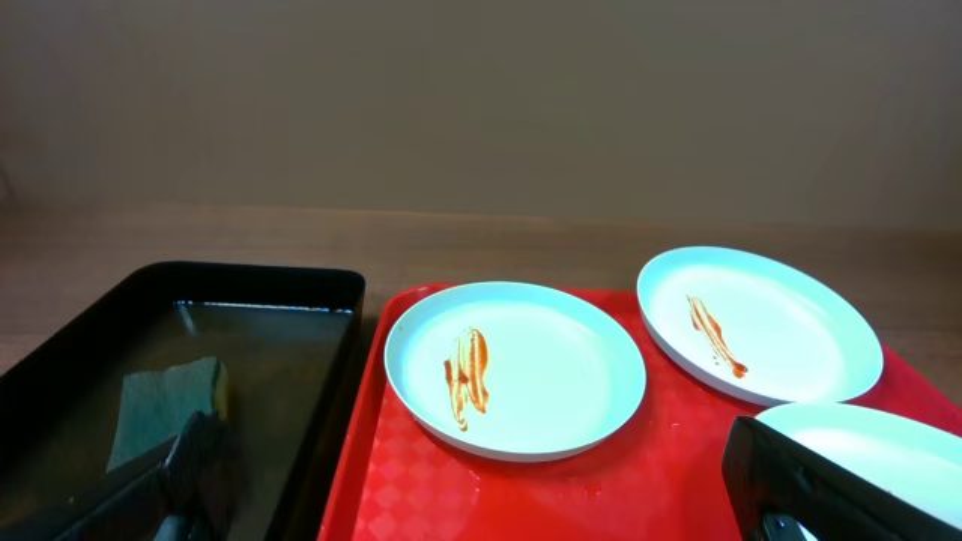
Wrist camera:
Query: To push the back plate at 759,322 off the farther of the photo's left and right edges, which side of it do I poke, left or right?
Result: Right
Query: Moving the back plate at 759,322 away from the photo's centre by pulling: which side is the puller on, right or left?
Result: Right
